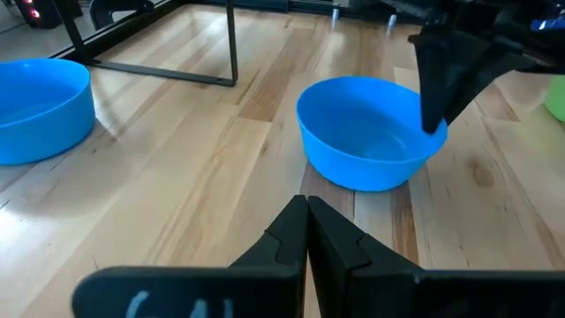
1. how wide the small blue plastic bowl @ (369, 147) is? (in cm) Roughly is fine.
About 11 centimetres
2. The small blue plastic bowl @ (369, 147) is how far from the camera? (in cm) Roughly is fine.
About 27 centimetres
